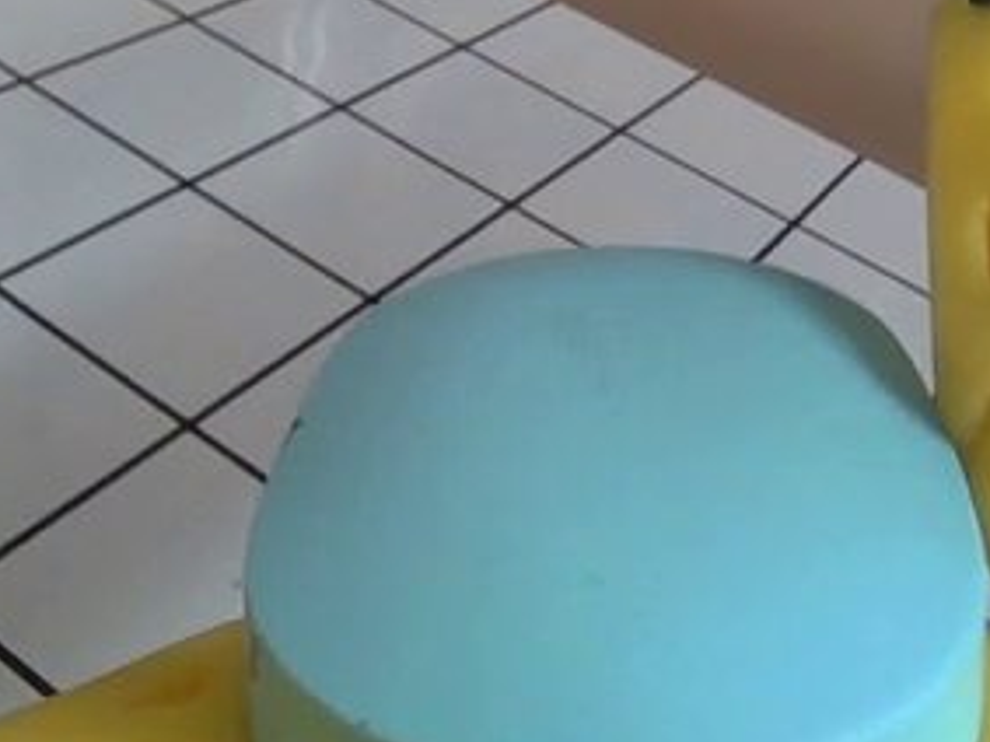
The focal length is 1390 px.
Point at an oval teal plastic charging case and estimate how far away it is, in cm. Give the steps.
Pixel: (620, 579)
Edge pixels: (253, 640), (981, 640)
Size in pixels = 981 - 253 = 728 px
Physical size: about 3.5 cm
Distance = focal length * physical size / size in pixels = 1390 * 3.5 / 728 = 6.7 cm
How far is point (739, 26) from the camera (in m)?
0.82
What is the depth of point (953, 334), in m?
0.09
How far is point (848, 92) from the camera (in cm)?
80.0
